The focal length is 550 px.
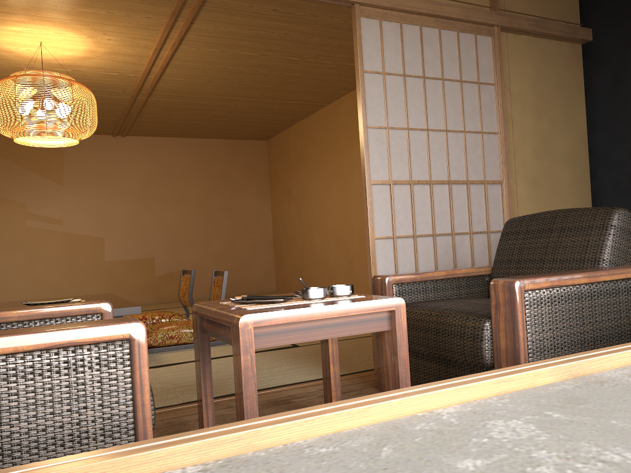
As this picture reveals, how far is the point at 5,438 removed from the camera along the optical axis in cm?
111

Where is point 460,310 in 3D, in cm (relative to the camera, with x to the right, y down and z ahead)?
(53, 23, 201)

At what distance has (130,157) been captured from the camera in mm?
8046

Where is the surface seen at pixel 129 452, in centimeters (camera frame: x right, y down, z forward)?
(-25, 28, 74)

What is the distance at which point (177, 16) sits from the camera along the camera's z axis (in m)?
4.17

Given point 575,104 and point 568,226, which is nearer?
point 568,226

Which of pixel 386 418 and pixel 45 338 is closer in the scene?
pixel 386 418

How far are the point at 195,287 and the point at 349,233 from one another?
294 cm

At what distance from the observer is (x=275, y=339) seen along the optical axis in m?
1.53

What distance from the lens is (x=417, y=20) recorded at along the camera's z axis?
3051 mm

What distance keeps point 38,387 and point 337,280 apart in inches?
235

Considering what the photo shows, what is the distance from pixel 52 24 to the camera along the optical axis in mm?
4162

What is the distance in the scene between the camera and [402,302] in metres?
1.69

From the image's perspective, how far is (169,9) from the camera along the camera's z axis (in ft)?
13.2

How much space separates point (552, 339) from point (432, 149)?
2.65m

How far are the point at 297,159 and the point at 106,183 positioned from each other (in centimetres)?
278

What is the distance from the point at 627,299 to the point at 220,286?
2.99m

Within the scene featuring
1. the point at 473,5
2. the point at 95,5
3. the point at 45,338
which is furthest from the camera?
the point at 95,5

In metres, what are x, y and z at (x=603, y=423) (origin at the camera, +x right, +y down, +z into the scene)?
(0.44, 0.27, 0.83)

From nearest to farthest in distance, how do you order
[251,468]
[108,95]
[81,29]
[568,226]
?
[251,468], [568,226], [81,29], [108,95]

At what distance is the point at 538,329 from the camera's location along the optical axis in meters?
1.76

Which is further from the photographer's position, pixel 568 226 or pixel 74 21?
pixel 74 21

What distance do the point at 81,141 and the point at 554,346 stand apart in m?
7.47
